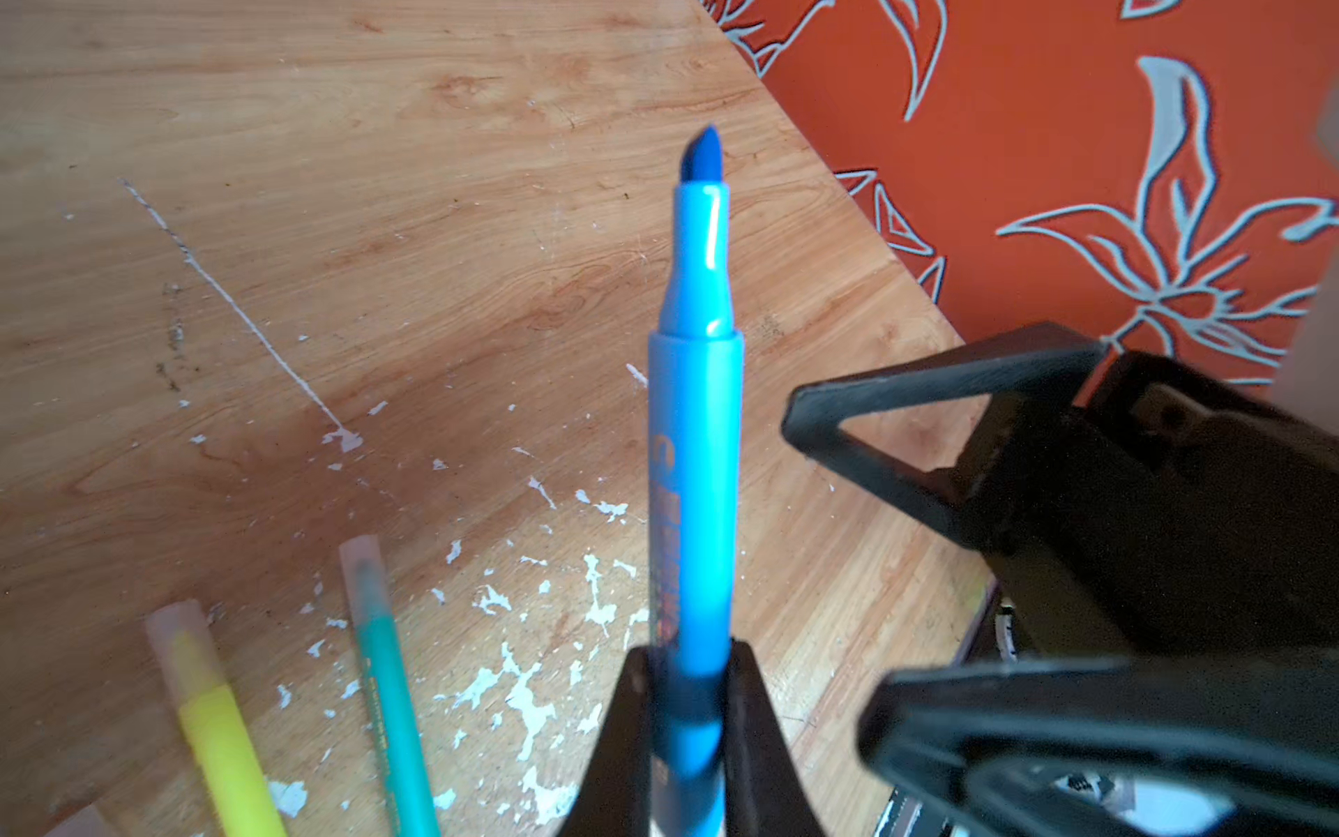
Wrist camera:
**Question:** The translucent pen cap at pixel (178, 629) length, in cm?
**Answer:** ~3.5 cm

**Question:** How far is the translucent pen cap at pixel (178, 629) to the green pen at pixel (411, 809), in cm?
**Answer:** ~11.4 cm

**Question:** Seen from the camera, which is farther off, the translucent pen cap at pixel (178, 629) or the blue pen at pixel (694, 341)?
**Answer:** The translucent pen cap

